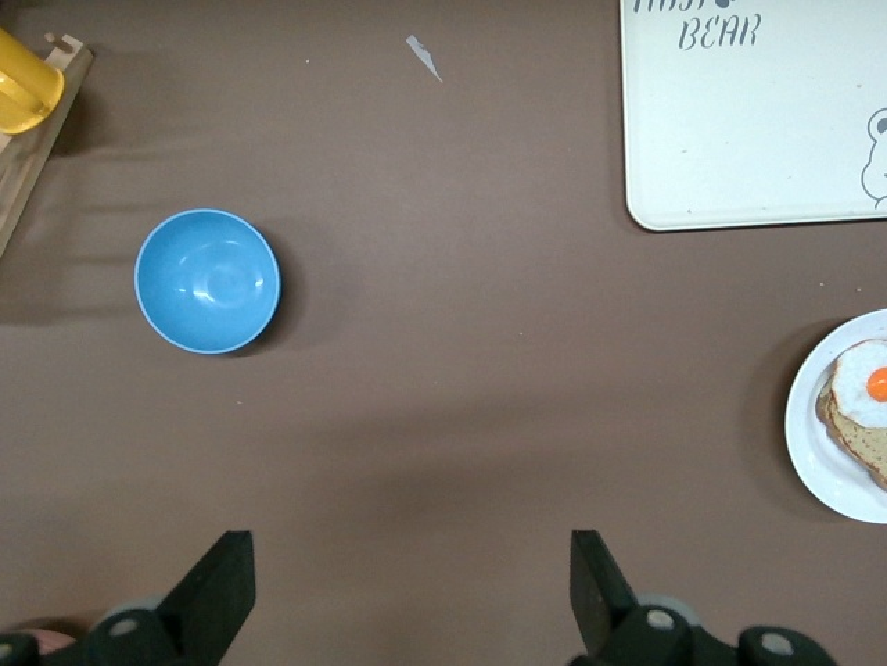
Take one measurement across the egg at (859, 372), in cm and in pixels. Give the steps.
Physical size ≈ 8.4 cm
Edge pixels: (859, 343), (859, 425)
Size in the image = 425 - 343 = 82 px
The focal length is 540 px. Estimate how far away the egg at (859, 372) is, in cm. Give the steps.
Depth = focal length × physical size / size in the image = 540 × 8.4 / 82 = 55.3 cm
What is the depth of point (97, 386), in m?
0.556
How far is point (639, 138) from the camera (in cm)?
54.1
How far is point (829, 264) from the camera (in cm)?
55.3
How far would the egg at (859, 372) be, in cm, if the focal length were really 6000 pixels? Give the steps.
Depth = focal length × physical size / size in the image = 6000 × 8.4 / 82 = 614.6 cm
